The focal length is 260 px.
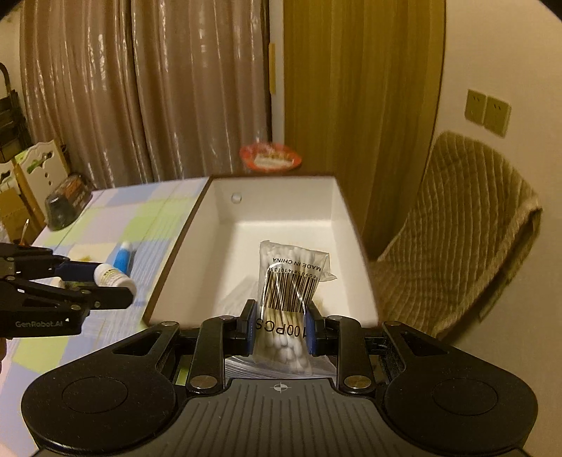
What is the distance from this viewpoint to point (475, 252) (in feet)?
1.600

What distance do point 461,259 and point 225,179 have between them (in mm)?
572

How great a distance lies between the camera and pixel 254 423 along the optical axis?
1.75 inches

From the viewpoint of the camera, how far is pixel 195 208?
0.399 m

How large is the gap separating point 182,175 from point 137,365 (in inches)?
67.22

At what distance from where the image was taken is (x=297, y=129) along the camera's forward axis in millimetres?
693

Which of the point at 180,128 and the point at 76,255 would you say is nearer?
the point at 76,255

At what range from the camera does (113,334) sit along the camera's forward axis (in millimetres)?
334

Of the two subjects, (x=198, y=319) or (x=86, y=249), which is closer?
(x=198, y=319)

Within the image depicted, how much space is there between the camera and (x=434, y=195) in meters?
0.658

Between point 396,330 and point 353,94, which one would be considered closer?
point 396,330

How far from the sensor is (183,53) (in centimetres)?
112.9

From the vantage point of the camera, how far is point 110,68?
1044 millimetres

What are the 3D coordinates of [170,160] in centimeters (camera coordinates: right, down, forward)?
(-71.1, -53.5, 154.2)

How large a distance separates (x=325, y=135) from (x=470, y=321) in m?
0.684

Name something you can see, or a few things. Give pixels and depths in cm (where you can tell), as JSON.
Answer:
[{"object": "padded chair", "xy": [457, 232], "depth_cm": 56.2}, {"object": "bottle", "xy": [112, 276]}]

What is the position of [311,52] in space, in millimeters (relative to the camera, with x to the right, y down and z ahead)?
(82, -497, 551)

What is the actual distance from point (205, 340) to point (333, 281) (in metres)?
0.360
